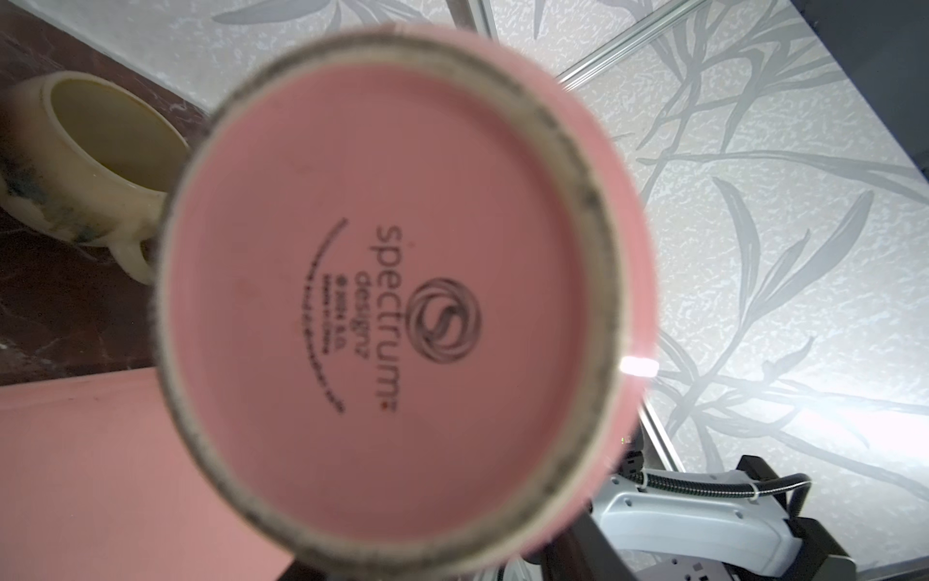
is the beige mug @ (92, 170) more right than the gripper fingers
No.
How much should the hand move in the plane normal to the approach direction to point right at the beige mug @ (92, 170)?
Left by 9.0 in, then up by 2.3 in.
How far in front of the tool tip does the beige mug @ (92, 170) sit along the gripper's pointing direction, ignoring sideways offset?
5.8 in.
